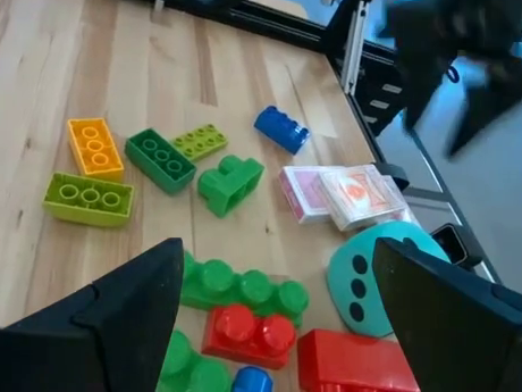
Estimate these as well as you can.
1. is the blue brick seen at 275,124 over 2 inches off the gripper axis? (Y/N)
N
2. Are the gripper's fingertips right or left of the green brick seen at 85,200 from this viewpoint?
right
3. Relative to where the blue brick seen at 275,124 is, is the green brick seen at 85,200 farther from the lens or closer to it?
closer
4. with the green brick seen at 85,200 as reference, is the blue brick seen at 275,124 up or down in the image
up
